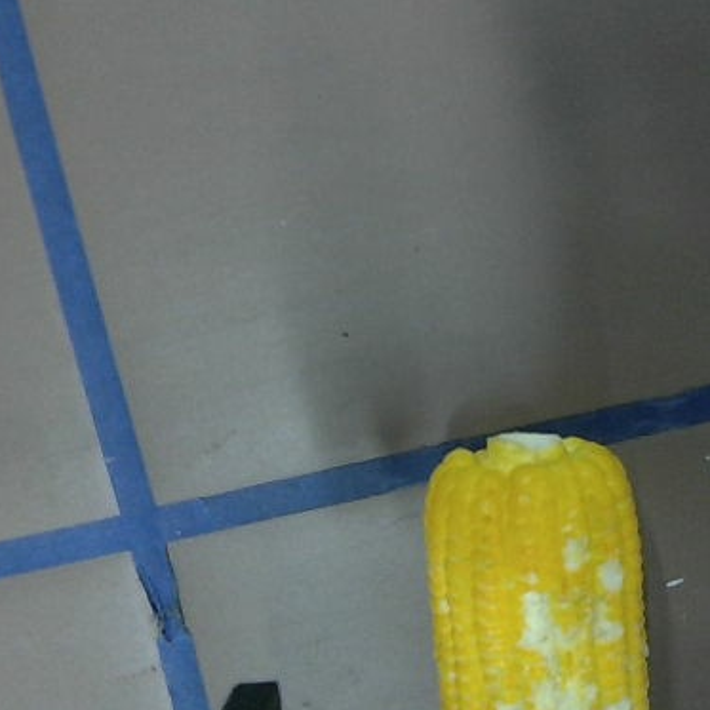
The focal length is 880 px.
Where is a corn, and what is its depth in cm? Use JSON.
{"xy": [535, 579], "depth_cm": 18.9}
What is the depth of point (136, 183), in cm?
22.7
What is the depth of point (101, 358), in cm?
23.2
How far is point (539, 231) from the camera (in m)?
0.229
